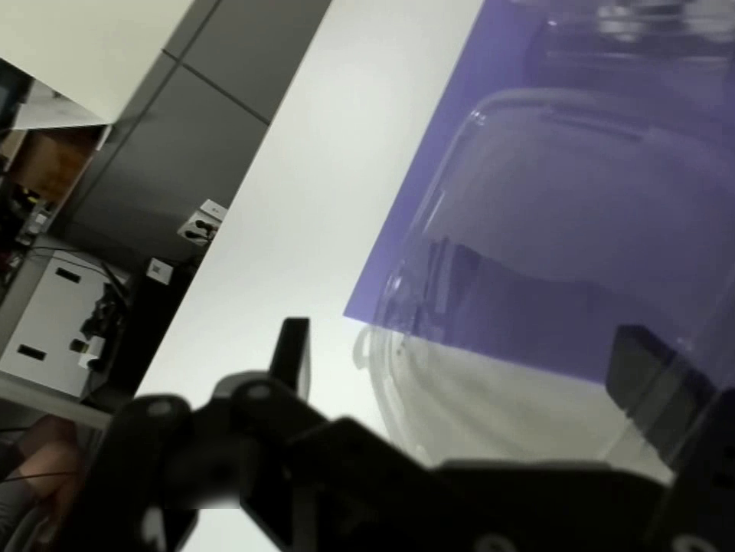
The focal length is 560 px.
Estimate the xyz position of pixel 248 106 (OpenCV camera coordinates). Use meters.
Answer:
(-0.435, -0.616, 2.045)

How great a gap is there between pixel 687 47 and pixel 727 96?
1.52 inches

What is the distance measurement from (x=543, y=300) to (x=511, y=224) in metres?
0.051

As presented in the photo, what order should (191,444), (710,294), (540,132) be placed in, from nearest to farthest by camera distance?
(191,444) → (710,294) → (540,132)

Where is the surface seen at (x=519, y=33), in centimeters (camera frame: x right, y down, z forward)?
(9.2, -14.7, 34.3)

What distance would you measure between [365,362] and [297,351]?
189 mm

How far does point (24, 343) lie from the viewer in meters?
2.427

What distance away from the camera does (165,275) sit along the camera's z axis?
2732 mm

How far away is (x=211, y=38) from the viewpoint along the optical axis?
1828 mm

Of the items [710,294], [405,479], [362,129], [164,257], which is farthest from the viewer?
[164,257]

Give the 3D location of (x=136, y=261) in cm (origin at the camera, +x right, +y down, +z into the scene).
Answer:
(-115.2, -7.4, 278.3)

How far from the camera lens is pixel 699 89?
8.86 inches

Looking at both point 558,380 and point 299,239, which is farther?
point 299,239

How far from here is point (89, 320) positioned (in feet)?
8.412

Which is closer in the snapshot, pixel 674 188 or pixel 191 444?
pixel 191 444

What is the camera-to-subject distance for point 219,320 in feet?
1.730

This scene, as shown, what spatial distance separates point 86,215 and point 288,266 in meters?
2.399

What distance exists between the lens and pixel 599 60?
0.279 meters

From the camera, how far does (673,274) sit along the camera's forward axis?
20.0 centimetres

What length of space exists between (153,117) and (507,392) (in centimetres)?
214.0

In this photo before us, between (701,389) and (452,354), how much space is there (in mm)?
146

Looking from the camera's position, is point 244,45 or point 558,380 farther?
point 244,45

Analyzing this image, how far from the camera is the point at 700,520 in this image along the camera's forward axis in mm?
75
